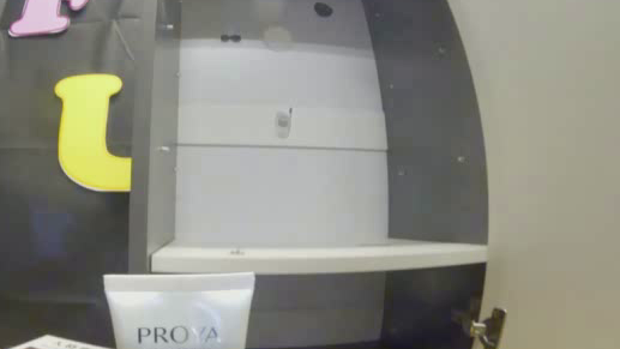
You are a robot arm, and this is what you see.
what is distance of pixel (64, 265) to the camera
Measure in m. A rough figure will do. Close to 0.18 m.
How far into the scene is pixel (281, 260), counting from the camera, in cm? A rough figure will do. The depth is 8 cm.
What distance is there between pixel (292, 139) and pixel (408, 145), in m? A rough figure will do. Roughly 0.05 m.
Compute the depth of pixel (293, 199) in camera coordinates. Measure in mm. Its depth is about 170 mm.
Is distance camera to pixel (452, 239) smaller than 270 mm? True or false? true
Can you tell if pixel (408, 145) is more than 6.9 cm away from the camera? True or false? true
